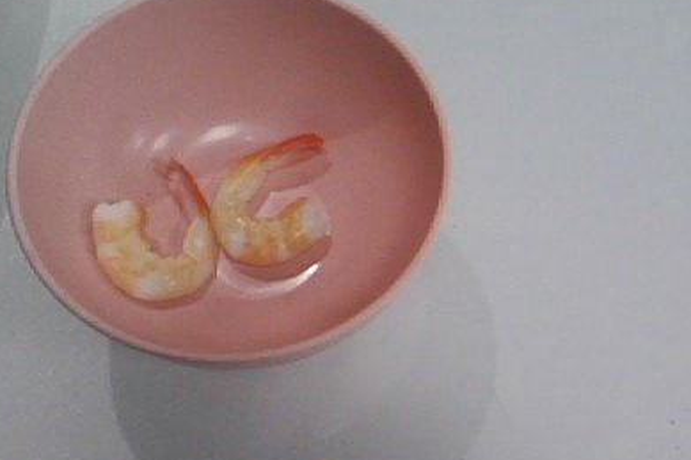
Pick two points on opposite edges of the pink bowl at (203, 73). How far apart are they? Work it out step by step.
True size ≈ 13.2 cm
Opposite edges: (9, 171), (446, 171)
Size in the image = 446 - 9 = 437 px
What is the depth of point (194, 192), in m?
0.317
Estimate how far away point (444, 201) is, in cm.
26.8
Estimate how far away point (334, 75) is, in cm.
30.9
